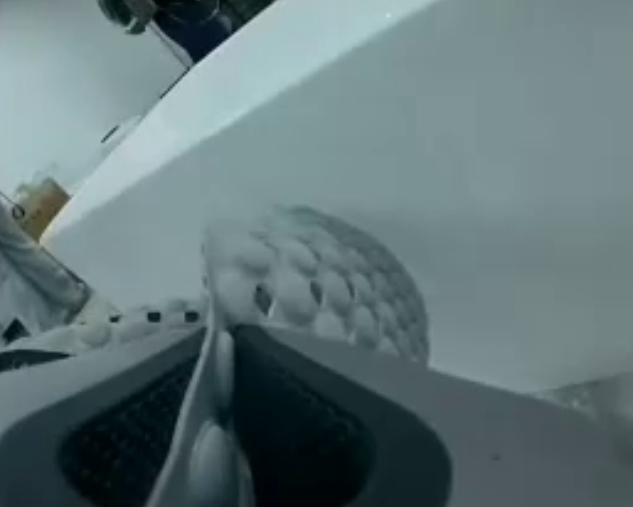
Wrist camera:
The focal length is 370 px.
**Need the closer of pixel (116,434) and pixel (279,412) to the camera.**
Pixel (116,434)

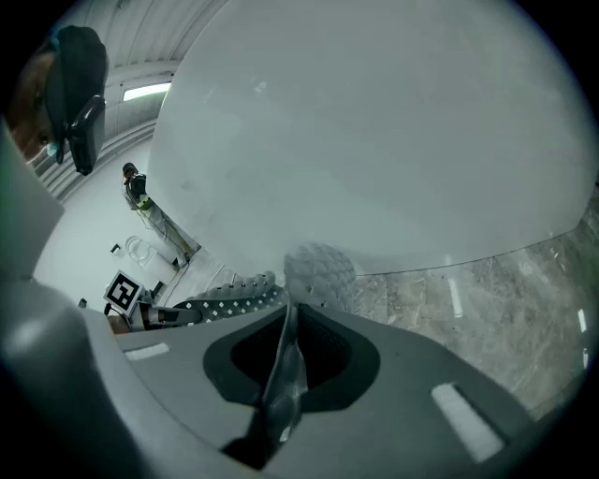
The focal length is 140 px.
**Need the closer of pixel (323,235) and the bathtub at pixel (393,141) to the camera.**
The bathtub at pixel (393,141)

